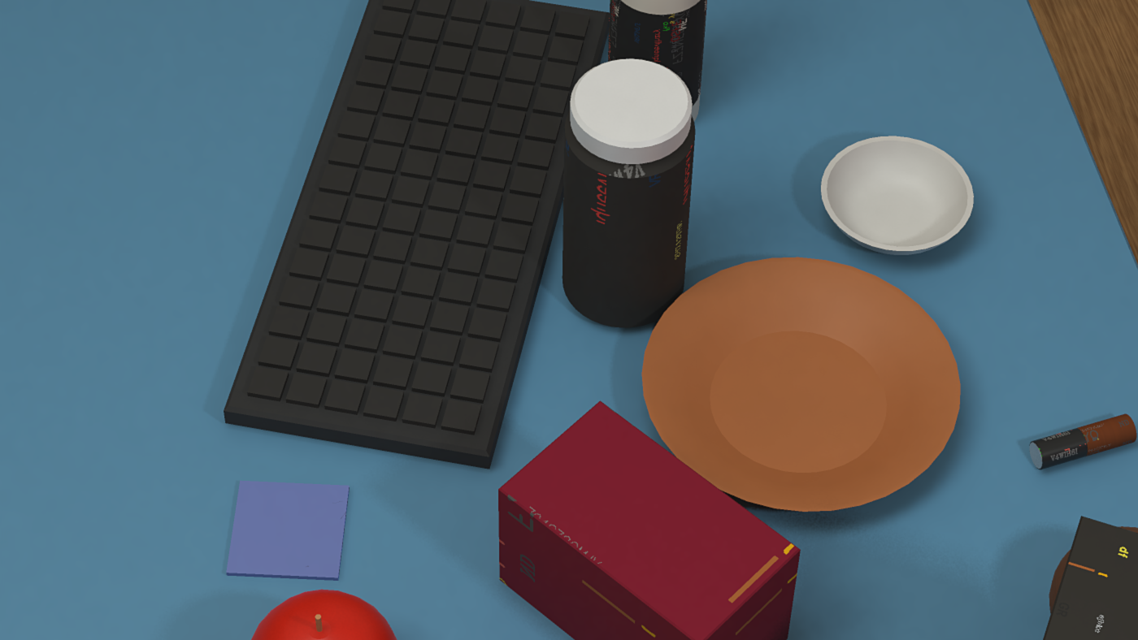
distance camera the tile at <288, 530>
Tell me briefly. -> About 4.1 ft from the camera.
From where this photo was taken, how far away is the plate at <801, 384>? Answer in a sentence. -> I'd estimate 4.2 ft.
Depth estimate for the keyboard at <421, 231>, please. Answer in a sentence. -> Its depth is about 4.4 ft.
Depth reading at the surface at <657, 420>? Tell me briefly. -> 4.1 ft, roughly.
